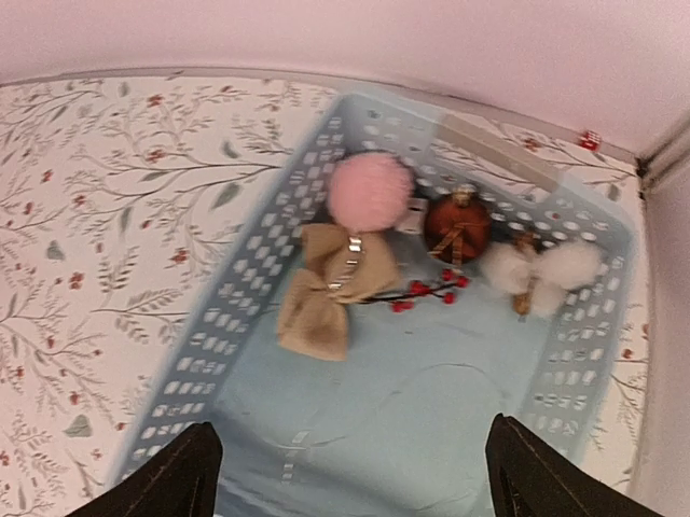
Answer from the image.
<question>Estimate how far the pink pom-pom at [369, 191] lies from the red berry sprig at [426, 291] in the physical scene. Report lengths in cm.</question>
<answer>Close to 7.9cm.</answer>
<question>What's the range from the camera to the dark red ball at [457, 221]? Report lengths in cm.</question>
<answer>The dark red ball at [457, 221] sits about 22.7cm away.</answer>
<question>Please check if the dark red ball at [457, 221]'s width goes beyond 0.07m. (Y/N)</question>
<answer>N</answer>
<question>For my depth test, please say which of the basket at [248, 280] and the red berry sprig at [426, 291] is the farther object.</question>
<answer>The red berry sprig, I'd say.</answer>
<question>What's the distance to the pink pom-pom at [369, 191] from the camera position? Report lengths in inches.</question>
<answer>8.9in.</answer>
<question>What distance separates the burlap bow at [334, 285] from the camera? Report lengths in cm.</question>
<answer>It's 23.4cm away.</answer>
